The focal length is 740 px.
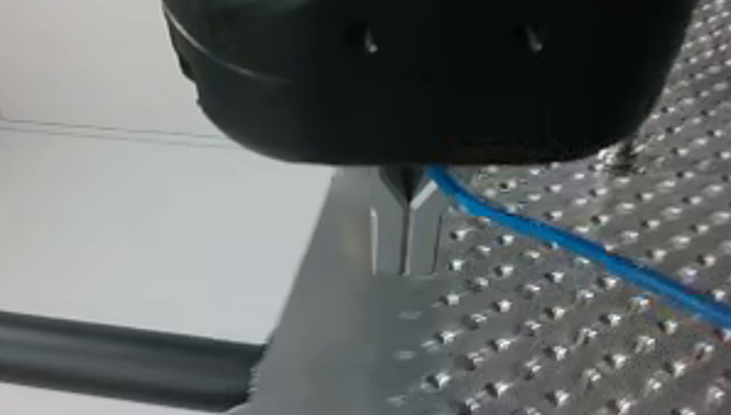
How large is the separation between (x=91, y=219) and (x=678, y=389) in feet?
4.311

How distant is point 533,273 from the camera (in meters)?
0.301

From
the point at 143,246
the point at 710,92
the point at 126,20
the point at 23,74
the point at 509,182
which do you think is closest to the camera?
the point at 509,182

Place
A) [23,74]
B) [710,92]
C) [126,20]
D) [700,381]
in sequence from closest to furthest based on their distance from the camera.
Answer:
[700,381] → [710,92] → [126,20] → [23,74]

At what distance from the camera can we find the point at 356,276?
0.301m

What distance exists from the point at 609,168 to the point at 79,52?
1.387 m

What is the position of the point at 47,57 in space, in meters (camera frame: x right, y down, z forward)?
(-0.659, -0.310, 1.542)

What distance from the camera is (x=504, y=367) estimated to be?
263 mm

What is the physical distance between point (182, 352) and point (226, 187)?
1202 millimetres

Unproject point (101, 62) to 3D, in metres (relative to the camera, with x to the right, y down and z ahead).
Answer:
(-0.540, -0.296, 1.524)

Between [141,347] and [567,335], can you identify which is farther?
[141,347]

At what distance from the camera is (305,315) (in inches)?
11.18

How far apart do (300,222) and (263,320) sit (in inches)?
9.99

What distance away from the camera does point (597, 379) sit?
0.851 feet

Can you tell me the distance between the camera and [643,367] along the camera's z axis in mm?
263

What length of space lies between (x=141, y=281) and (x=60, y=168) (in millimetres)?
421

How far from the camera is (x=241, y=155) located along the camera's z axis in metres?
1.576

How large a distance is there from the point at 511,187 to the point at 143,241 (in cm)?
112.2

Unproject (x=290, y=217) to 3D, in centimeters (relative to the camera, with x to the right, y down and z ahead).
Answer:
(-14.3, 1.9, 141.6)

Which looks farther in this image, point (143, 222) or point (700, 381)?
point (143, 222)

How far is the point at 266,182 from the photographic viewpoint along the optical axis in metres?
1.501

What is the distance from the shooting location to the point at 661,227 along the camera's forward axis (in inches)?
12.77

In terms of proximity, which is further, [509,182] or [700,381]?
[509,182]
